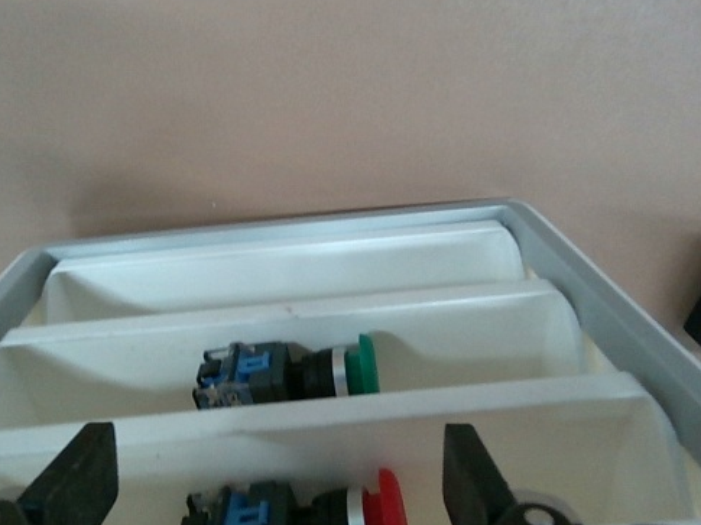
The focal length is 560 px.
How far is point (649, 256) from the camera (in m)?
0.34
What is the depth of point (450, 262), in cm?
30.9
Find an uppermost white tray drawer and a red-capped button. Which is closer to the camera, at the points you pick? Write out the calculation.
Uppermost white tray drawer: at (282, 271), depth: about 30.9 cm
Red-capped button: at (297, 517), depth: about 19.1 cm
Compare the depths: 19.1 < 30.9
Answer: red-capped button
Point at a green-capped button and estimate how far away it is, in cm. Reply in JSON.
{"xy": [288, 373], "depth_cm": 24.0}
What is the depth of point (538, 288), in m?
0.25
